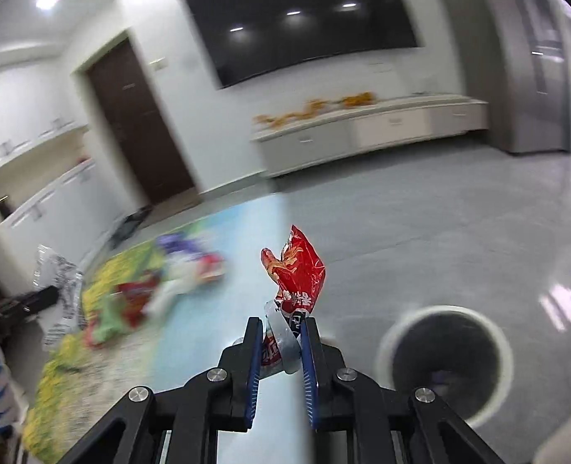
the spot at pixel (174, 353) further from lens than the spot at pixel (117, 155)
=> no
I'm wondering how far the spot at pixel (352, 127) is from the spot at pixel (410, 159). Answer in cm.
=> 47.2
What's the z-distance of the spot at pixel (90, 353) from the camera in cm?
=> 31.9
